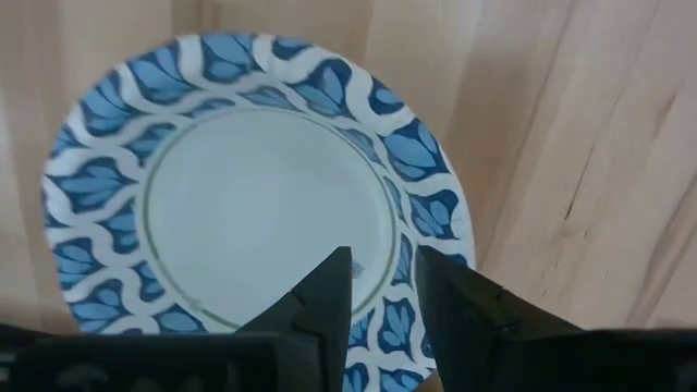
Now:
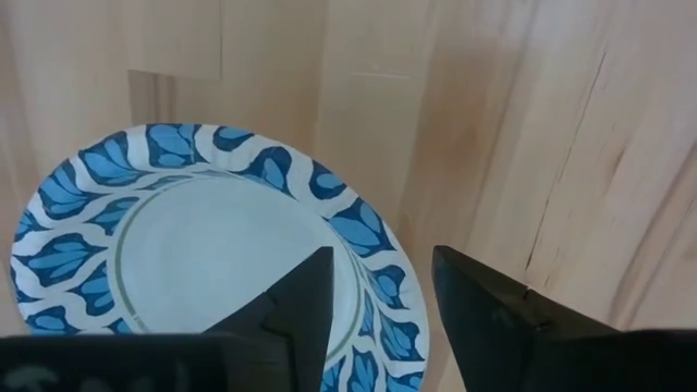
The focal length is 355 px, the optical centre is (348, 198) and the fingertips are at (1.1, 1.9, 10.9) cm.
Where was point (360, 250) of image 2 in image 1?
[415, 172]
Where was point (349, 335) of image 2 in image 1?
[380, 286]
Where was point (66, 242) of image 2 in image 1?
[101, 166]
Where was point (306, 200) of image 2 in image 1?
[364, 117]
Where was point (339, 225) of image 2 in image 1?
[395, 144]
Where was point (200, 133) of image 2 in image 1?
[258, 40]
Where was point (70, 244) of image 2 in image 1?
[104, 169]
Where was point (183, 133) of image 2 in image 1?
[240, 39]
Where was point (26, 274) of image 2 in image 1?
[58, 197]
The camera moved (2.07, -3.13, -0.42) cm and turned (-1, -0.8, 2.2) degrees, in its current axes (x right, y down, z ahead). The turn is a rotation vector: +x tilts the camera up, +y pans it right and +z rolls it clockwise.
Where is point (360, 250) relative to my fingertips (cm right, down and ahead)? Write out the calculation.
Match in image 1: (415, 172)
Lens distortion: small
With the camera's turn undone = (415, 172) rotated by (1, 0.8, -2.2) degrees = (419, 163)
Parallax in y = 163 - 250 = -87 px
Pixels from centre = 163 - 198 = -35 px
Depth = (focal length * move down - pixels from centre * move ahead) / parallax = (355 * (-3.13) - (-35) * (-0.42)) / (-87) = (-1111.15 - 14.7) / (-87) = -1125.85 / (-87) = 12.9 cm
Right of the camera = (x - centre x) * depth / focal length = (360 - 348) * 12.9 / 355 = 0.4 cm
Down from the camera = (y - centre y) * depth / focal length = (250 - 198) * 12.9 / 355 = 1.9 cm
From the fingertips = (right, down, depth) - fingertips = (0.4, 1.9, 12.9) - (1.1, 1.9, 10.9) = (-0.7, 0.0, 2.0) cm
Between the fingers? no
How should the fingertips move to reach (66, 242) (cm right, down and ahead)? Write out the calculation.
Match in image 1: (101, 166)
Lens distortion: small
With the camera's turn undone = (101, 166) rotated by (1, 0.8, -2.2) degrees = (107, 169)
Parallax in y = 169 - 242 = -73 px
Pixels from centre = 169 - 198 = -29 px
Depth = (focal length * move down - pixels from centre * move ahead) / parallax = (355 * (-3.13) - (-29) * (-0.42)) / (-73) = (-1111.15 - 12.18) / (-73) = -1123.33 / (-73) = 15.4 cm
Right of the camera = (x - centre x) * depth / focal length = (66 - 348) * 15.4 / 355 = -12.2 cm
Down from the camera = (y - centre y) * depth / focal length = (242 - 198) * 15.4 / 355 = 1.9 cm
From the fingertips = (right, down, depth) - fingertips = (-12.2, 1.9, 15.4) - (1.1, 1.9, 10.9) = (-13.3, 0.0, 4.5) cm
Between the fingers? no
